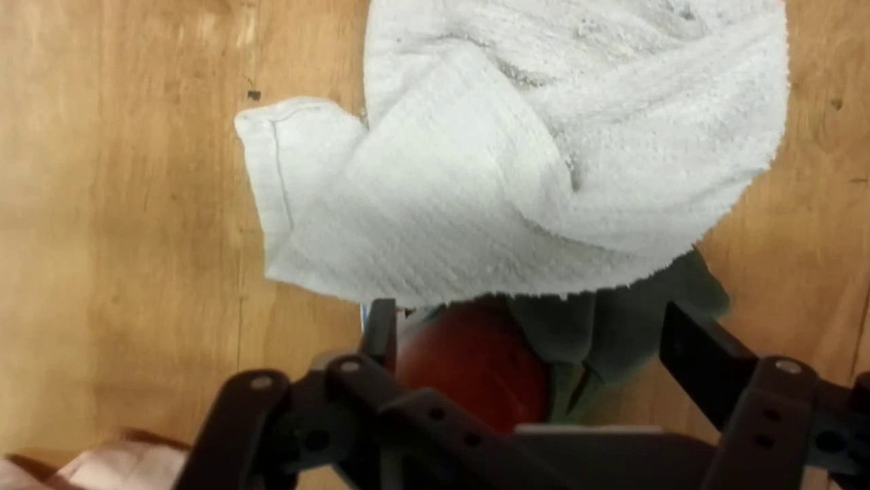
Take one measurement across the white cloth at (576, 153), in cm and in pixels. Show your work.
True span: about 21.6 cm
Opposite edges: (245, 153), (775, 153)
Apparent span = 775 - 245 = 530 px
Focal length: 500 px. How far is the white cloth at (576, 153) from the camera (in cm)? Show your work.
Depth = focal length * true span / apparent span = 500 * 21.6 / 530 = 20.4 cm
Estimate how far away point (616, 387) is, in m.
0.245
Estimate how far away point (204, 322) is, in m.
0.250
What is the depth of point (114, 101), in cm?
23.7
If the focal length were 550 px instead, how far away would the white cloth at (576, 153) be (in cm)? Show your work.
Depth = focal length * true span / apparent span = 550 * 21.6 / 530 = 22.4 cm
